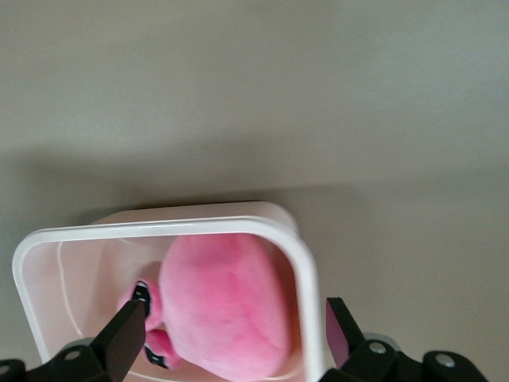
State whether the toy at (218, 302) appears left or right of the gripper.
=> left
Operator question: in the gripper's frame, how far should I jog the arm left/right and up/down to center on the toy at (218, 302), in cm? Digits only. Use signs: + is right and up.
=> (-3, -7)
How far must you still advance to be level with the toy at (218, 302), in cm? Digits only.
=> 15
